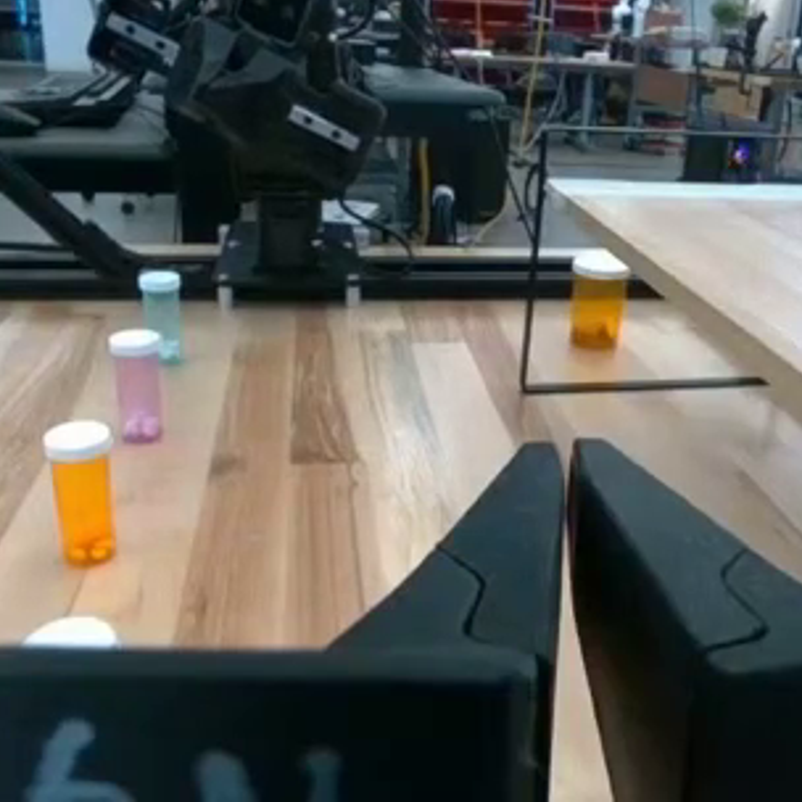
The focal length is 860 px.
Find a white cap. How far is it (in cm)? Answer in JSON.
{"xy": [80, 441], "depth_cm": 36.6}
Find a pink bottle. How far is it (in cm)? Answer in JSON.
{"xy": [138, 344], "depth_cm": 47.0}
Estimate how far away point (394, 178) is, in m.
1.199
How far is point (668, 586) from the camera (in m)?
0.067
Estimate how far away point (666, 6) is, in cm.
391.9
